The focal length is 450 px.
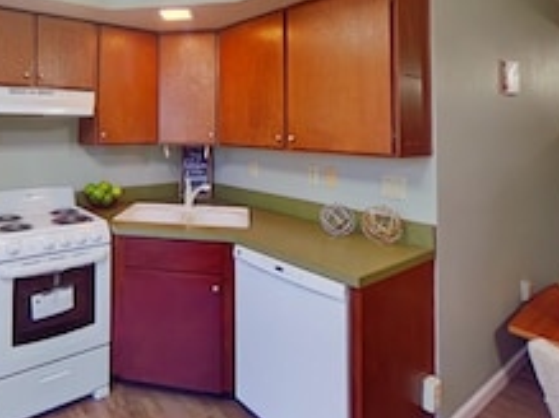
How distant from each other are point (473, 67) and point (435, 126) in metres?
0.52

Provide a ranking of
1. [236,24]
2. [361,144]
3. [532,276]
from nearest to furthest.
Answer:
[361,144], [236,24], [532,276]

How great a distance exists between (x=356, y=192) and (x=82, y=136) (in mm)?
1617

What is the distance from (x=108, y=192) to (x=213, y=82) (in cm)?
94

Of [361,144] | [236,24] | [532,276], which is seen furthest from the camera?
[532,276]

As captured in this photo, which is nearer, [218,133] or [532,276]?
[218,133]

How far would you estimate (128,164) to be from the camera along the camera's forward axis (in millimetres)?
2879

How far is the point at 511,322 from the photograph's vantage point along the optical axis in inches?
111

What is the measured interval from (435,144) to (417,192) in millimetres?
231

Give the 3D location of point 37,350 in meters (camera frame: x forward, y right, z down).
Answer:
(1.96, -1.17, 0.66)

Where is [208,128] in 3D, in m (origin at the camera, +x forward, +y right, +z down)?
(2.68, -0.49, -0.51)

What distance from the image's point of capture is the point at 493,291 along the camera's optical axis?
281 cm

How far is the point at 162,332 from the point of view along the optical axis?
2291 millimetres

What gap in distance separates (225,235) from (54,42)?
1.38m

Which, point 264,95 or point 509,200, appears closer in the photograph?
point 264,95

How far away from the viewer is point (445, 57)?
2.26m

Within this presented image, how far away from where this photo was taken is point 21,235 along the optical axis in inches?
73.5

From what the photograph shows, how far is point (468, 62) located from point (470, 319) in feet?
4.14

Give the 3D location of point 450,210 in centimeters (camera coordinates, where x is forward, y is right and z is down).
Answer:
(233, 69, -3)

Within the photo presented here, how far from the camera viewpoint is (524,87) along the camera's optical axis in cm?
306

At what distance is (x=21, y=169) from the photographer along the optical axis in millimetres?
2342

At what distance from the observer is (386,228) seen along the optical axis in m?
2.28
